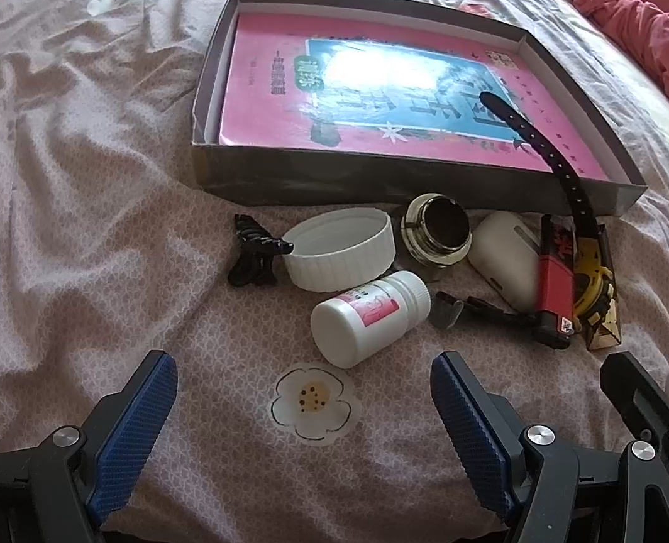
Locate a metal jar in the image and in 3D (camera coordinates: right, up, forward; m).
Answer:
(436, 237), at (0.047, 0.015, 0.175)

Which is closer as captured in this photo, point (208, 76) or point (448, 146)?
point (208, 76)

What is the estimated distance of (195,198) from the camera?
6.64 inches

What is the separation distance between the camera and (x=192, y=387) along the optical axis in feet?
0.47

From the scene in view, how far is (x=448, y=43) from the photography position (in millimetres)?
315

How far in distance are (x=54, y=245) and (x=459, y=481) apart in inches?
8.78

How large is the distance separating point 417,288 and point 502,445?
95 millimetres

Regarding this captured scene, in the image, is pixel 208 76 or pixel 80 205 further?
pixel 208 76

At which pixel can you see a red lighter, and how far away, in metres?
(552, 287), 0.177 metres

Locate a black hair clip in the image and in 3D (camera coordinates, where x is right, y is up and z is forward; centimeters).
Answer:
(254, 252), at (-3.4, 0.8, 16.4)

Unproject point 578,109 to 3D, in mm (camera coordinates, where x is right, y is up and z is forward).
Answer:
(222, 140, 275)

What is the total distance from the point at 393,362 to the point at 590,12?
0.92m

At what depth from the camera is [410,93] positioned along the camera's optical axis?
255 mm

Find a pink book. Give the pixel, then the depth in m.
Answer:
(376,98), 0.246 m

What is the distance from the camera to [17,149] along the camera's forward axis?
0.18 meters

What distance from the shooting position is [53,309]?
13.6cm

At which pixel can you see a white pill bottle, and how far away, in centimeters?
(367, 318), 14.2 centimeters

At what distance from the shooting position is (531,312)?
0.612 ft

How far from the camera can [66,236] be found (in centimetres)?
16.0

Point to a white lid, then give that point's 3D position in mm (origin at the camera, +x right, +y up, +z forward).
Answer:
[339,249], at (2, 10, 172)

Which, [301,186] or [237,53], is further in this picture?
[237,53]

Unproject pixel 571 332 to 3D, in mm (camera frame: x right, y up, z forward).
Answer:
(118, -31, 165)

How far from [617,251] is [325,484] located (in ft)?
0.80
